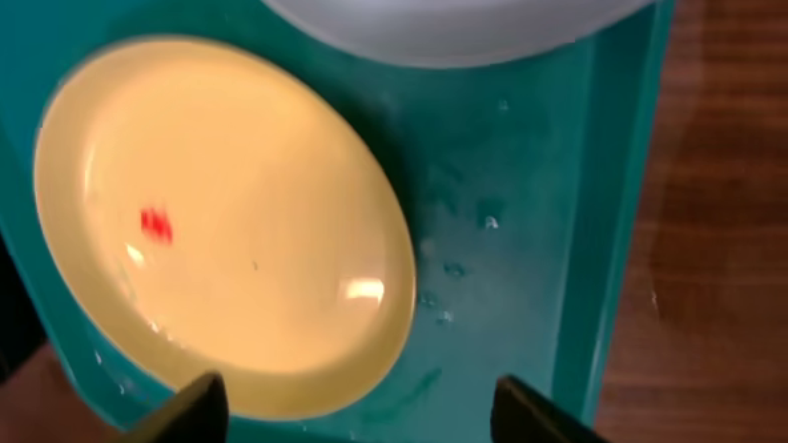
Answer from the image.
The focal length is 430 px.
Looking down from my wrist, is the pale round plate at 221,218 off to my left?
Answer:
yes
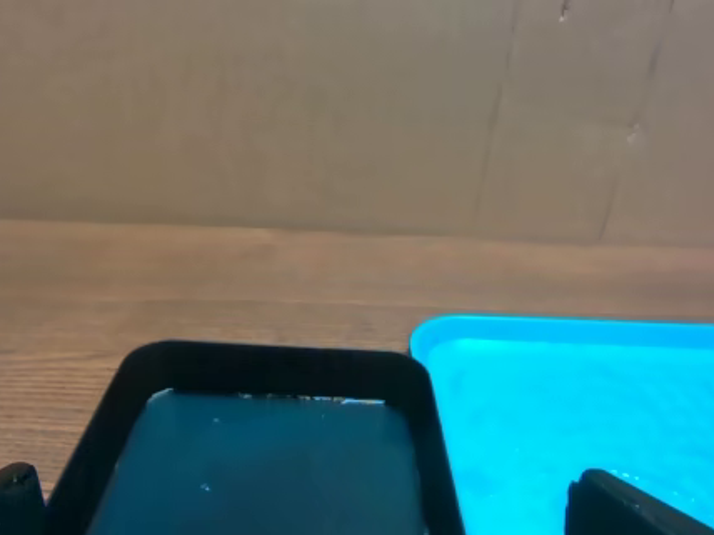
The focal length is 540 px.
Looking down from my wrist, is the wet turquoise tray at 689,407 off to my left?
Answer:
no
